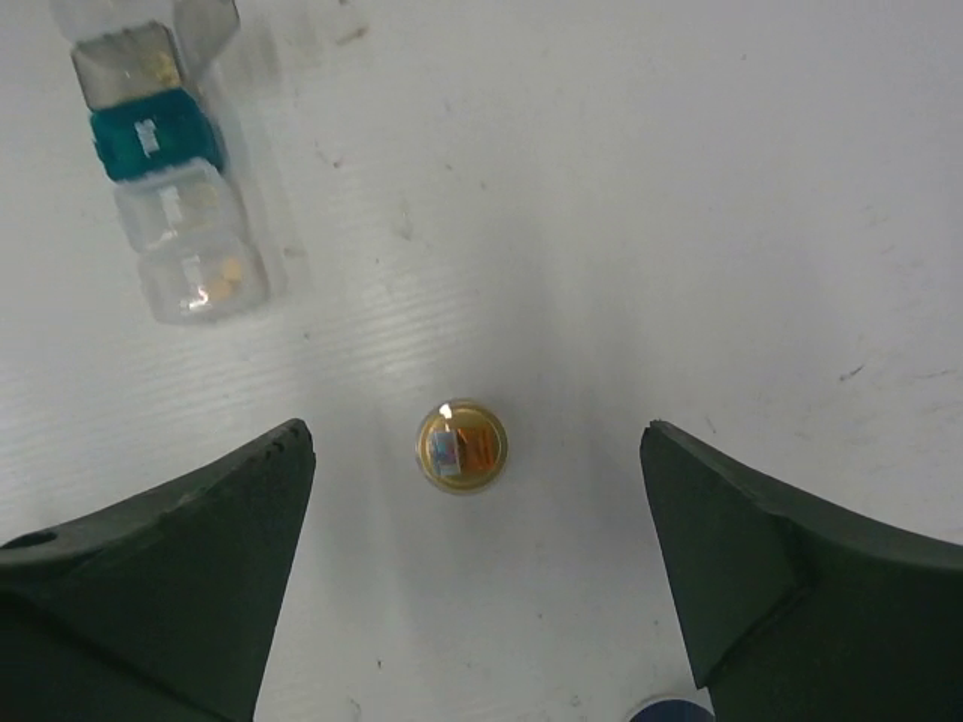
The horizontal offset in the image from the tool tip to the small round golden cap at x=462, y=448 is 0.007 meters to the left.
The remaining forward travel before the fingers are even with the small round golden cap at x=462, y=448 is 0.042 meters.
